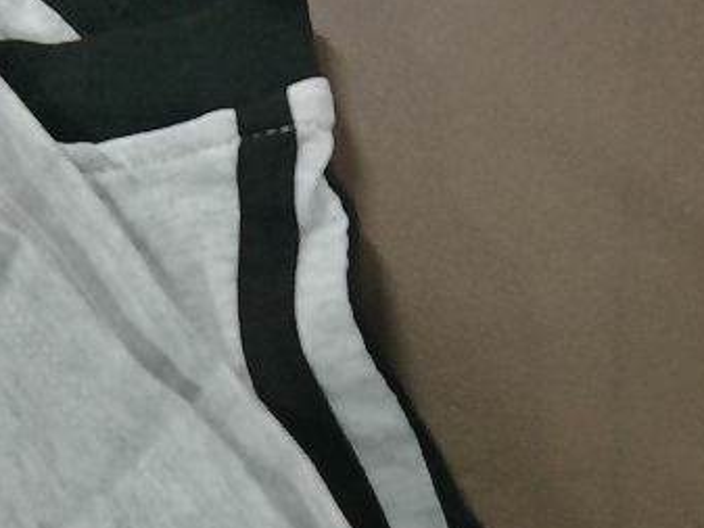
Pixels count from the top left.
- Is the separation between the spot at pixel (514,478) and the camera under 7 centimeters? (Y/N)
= N
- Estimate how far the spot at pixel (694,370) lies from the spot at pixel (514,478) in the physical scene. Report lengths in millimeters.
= 35
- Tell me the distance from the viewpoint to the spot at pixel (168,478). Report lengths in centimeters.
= 17.3
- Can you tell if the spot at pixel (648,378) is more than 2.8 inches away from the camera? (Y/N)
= Y
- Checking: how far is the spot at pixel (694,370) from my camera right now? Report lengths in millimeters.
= 167
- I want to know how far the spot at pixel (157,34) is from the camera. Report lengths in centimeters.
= 18.4
